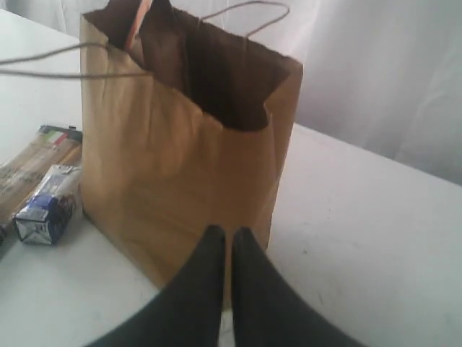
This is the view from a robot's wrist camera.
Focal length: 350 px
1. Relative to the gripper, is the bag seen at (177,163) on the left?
yes
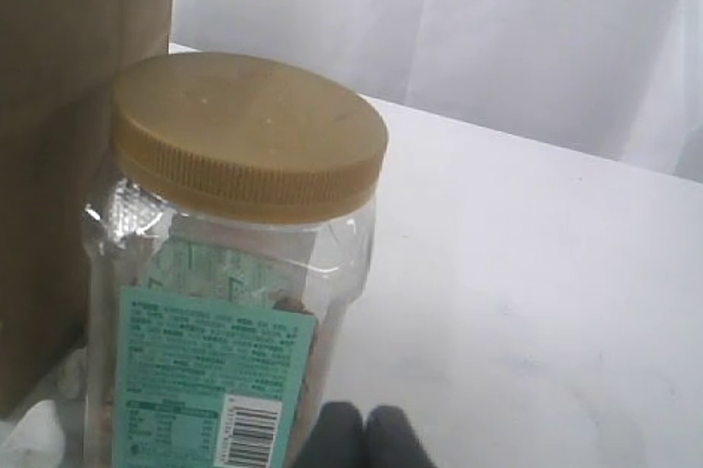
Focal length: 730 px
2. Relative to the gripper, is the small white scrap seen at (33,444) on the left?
yes
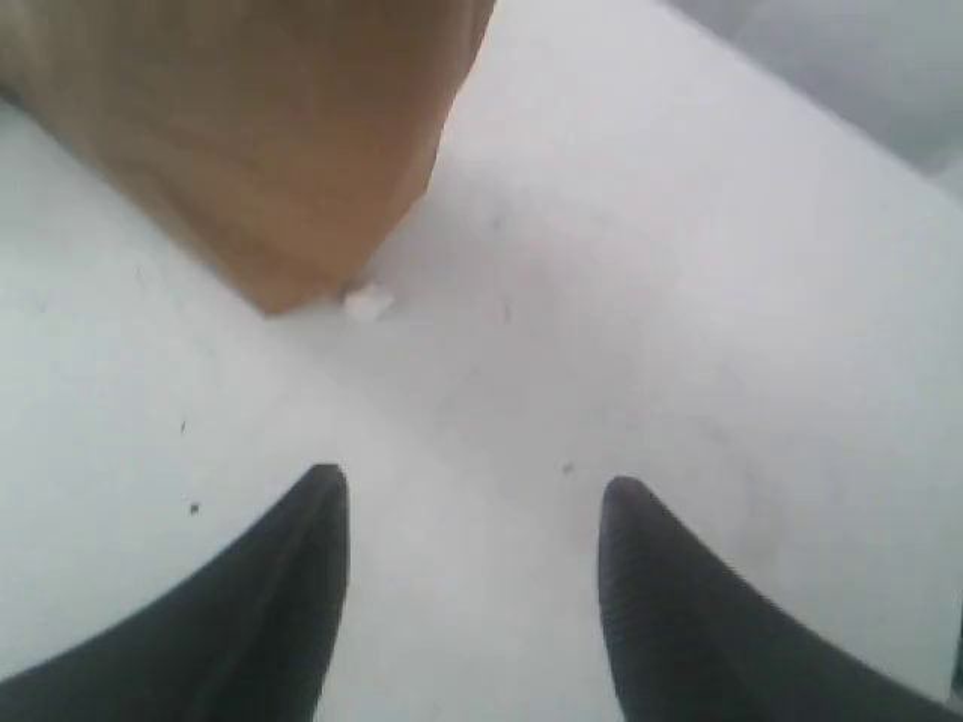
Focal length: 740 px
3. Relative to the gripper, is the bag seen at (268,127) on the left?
yes
